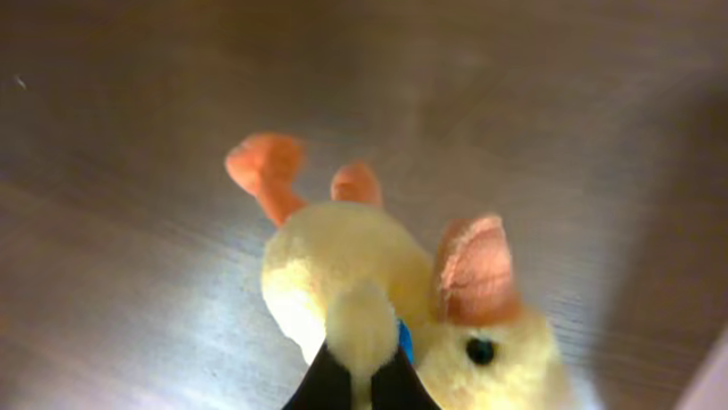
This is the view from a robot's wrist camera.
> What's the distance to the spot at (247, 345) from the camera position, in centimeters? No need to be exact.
Around 33 centimeters.
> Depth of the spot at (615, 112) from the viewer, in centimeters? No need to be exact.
Around 20 centimeters.
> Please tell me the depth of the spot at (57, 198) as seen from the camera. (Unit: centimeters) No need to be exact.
Around 35 centimeters.
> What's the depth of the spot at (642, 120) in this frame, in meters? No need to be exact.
Around 0.19 meters.
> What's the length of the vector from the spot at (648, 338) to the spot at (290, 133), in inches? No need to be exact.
Around 10 inches.
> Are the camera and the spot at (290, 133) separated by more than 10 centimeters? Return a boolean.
True
